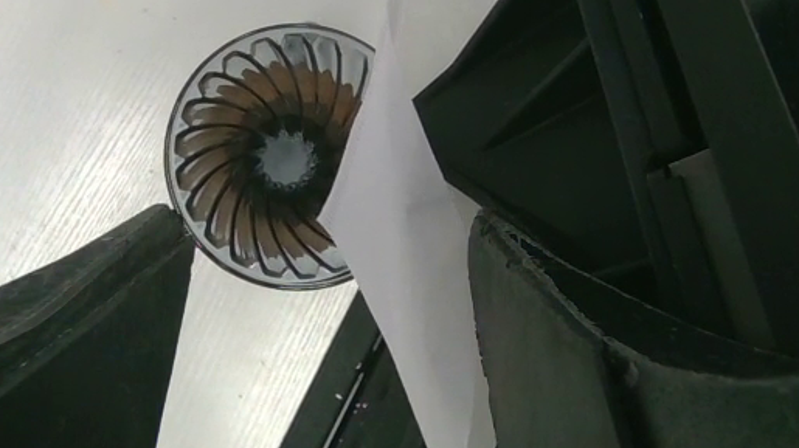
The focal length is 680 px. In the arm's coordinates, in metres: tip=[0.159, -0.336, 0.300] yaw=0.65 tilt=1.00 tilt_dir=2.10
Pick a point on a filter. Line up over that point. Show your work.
Filter: at (402, 214)
Going straight down, the gripper lands at: (274, 214)
Offset right in the picture ≈ 0.022 m
Offset up in the picture ≈ 0.001 m
Picture right, in the arm's axes = (cos(yaw), sin(yaw)) = (cos(0.65), sin(0.65)) = (0.796, 0.605)
Picture up, in the arm's axes = (-sin(yaw), cos(yaw)) = (-0.605, 0.796)
Move = offset right · picture right + offset up · picture up = 0.022 · (0.796, 0.605) + 0.001 · (-0.605, 0.796) = (0.017, 0.014) m
Target = tip + move = (0.159, -0.336) + (0.017, 0.014) = (0.176, -0.322) m
Length of the move = √(0.017² + 0.014²) = 0.022 m
Lined up before the move (within 0.02 m)? 0.022 ≥ 0.02, so no
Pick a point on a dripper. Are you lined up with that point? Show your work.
Dripper: at (270, 152)
Going straight down, the gripper lands at: (274, 214)
Offset right in the picture ≈ -0.001 m
Offset up in the picture ≈ 0.032 m
Picture right, in the arm's axes = (cos(yaw), sin(yaw)) = (cos(0.65), sin(0.65)) = (0.796, 0.605)
Picture up, in the arm's axes = (-sin(yaw), cos(yaw)) = (-0.605, 0.796)
Move = offset right · picture right + offset up · picture up = -0.001 · (0.796, 0.605) + 0.032 · (-0.605, 0.796) = (-0.020, 0.025) m
Target = tip + move = (0.159, -0.336) + (-0.020, 0.025) = (0.139, -0.311) m
Length of the move = √((-0.020)² + 0.025²) = 0.032 m
Lined up (within 0.02 m)? 0.032 ≥ 0.02, so no
